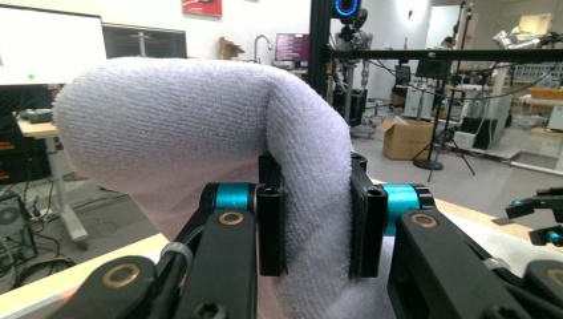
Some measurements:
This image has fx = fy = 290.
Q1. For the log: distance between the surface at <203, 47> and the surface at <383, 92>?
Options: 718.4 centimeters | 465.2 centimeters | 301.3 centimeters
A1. 301.3 centimeters

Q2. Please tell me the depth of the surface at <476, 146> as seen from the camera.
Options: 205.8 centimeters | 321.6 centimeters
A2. 321.6 centimeters

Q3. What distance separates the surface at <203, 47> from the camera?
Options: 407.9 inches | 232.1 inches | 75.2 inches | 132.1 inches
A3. 132.1 inches

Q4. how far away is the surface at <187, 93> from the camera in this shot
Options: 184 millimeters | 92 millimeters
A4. 92 millimeters

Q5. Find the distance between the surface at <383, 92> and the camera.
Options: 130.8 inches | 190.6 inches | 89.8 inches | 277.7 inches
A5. 190.6 inches

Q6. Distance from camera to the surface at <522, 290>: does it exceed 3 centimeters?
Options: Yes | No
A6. Yes

